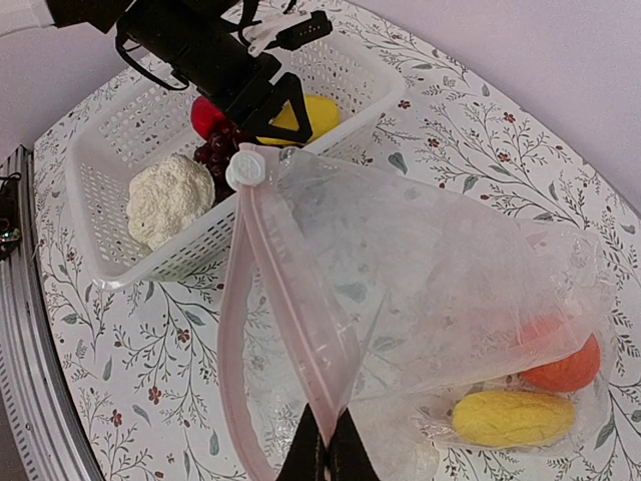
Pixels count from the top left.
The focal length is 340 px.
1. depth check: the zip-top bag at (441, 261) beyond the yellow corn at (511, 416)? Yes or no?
Yes
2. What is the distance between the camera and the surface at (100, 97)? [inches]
Approximately 21.8 inches
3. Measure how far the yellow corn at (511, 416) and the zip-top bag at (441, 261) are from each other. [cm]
Approximately 16.2 centimetres
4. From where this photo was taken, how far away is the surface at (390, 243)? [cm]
Approximately 32.9 centimetres
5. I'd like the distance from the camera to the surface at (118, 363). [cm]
Approximately 32.1 centimetres
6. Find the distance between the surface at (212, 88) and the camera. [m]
Approximately 0.268 metres
